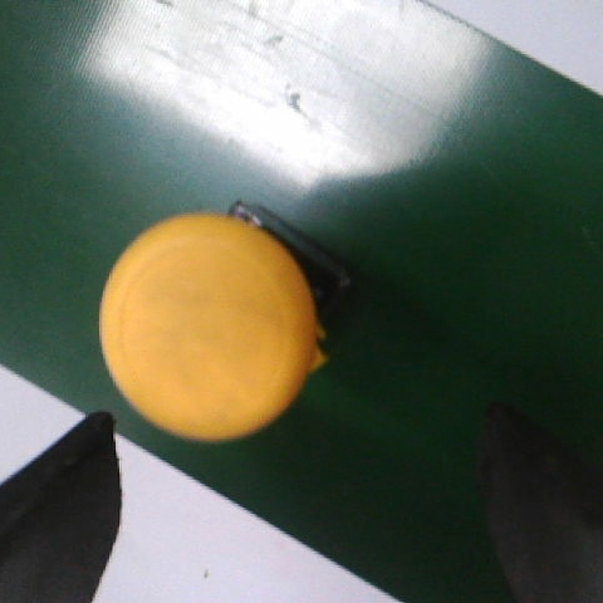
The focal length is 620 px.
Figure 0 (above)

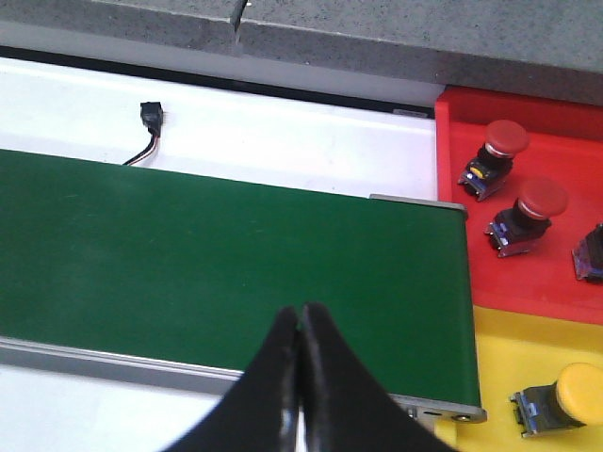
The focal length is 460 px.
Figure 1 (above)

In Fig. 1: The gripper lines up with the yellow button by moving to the right.
